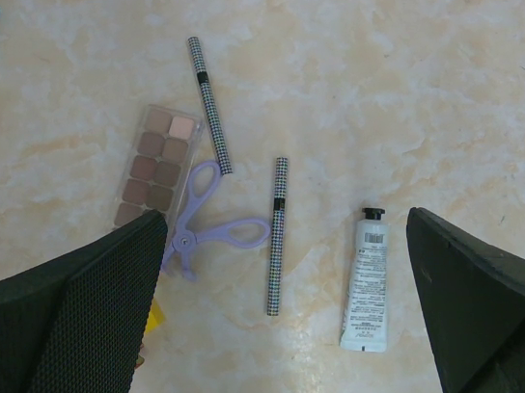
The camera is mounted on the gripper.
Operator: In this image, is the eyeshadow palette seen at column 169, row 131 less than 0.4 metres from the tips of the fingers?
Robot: Yes
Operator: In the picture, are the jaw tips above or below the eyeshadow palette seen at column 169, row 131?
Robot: Below
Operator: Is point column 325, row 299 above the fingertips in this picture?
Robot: No
